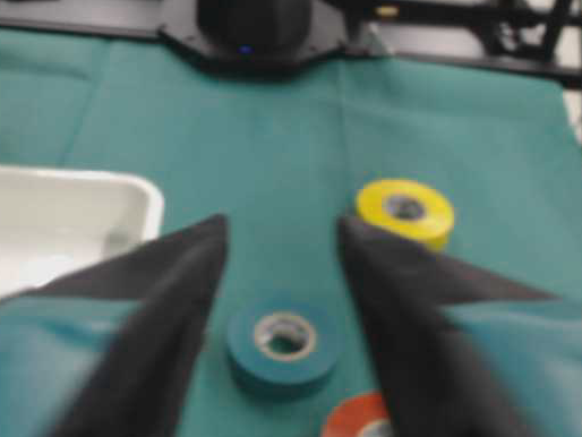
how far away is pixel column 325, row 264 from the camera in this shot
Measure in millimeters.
522 millimeters, roughly.
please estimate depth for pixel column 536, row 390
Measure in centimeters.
It's roughly 9.2 centimeters from the lens.
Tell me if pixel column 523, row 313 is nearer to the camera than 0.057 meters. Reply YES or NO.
NO.
